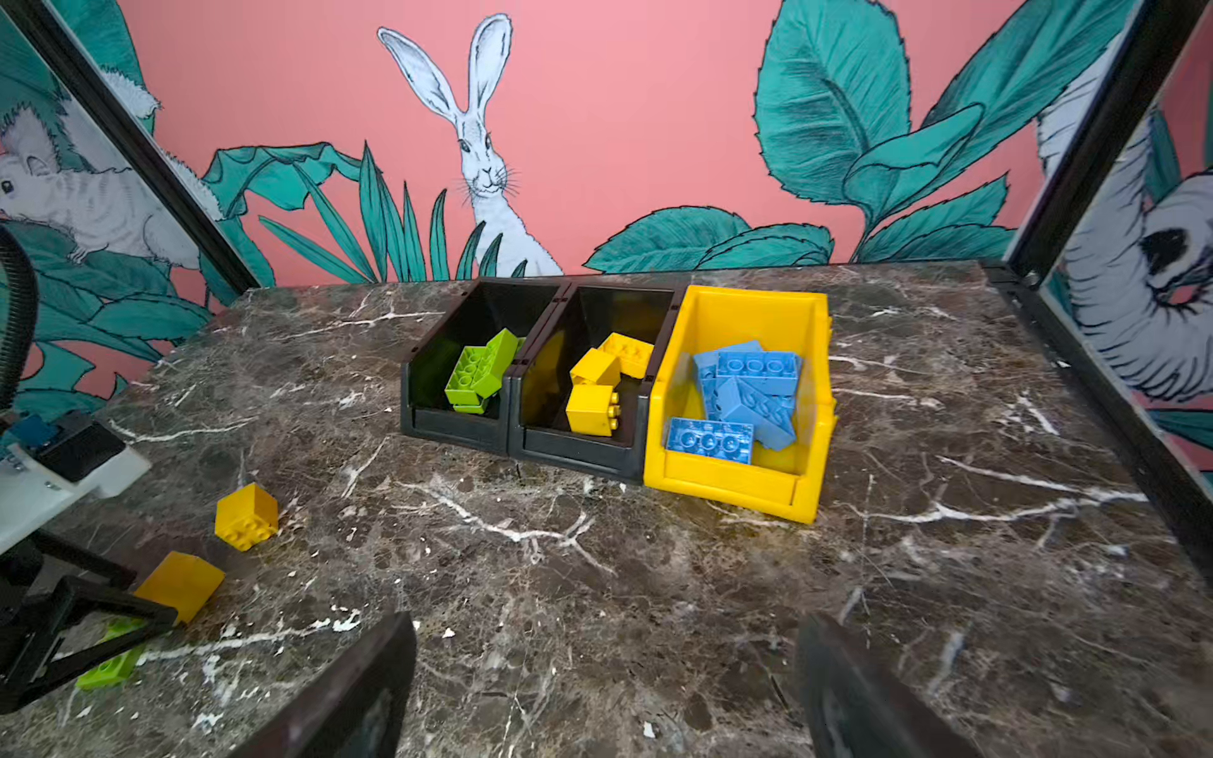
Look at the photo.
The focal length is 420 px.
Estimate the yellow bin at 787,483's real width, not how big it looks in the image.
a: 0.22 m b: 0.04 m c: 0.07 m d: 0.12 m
d
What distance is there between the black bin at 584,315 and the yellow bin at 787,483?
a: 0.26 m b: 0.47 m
a
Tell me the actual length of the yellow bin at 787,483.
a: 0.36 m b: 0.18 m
b
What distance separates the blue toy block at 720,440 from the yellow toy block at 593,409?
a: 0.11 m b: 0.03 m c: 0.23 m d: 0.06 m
a
